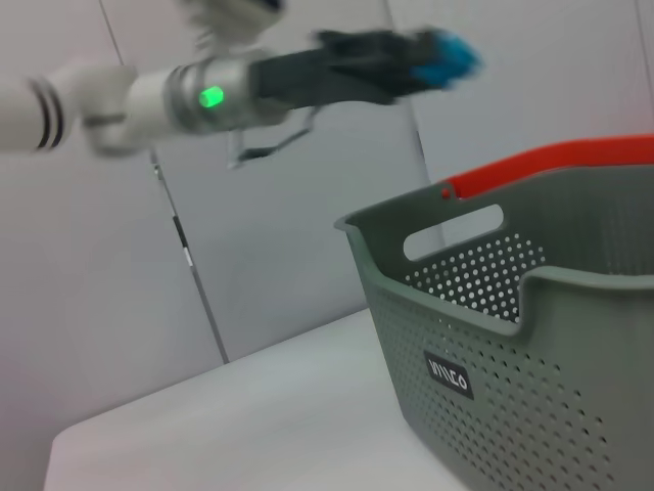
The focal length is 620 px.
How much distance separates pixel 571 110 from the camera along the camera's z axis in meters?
0.638

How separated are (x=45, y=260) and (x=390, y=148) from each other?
19.34 inches

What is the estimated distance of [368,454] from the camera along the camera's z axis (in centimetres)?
55.7

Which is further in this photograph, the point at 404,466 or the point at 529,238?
the point at 529,238

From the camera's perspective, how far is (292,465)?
576 mm

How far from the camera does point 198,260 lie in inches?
33.28

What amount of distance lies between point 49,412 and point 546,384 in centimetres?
71.0

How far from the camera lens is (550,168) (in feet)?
2.012

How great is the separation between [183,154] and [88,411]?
1.196ft

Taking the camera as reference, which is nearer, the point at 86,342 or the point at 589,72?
the point at 589,72

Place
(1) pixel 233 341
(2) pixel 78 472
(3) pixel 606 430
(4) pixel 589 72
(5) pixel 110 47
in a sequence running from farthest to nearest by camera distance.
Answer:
1. (1) pixel 233 341
2. (5) pixel 110 47
3. (2) pixel 78 472
4. (4) pixel 589 72
5. (3) pixel 606 430

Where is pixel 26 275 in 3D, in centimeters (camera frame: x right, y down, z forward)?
(-38.6, 3.5, 78.6)

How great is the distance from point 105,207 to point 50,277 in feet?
0.370

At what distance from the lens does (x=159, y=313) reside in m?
0.841

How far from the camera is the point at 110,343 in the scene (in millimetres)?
829

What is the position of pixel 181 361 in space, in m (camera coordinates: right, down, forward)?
(-0.210, 0.157, 0.858)

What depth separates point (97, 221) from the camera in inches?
31.49
